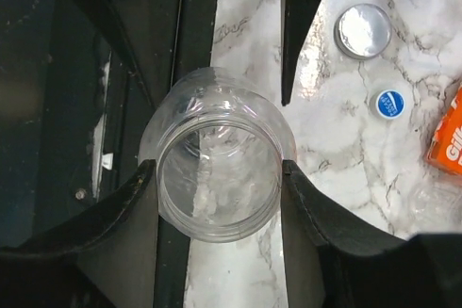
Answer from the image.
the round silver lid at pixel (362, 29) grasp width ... 5cm
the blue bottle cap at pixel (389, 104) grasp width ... 3cm
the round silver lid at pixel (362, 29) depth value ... 36cm
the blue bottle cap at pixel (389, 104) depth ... 35cm
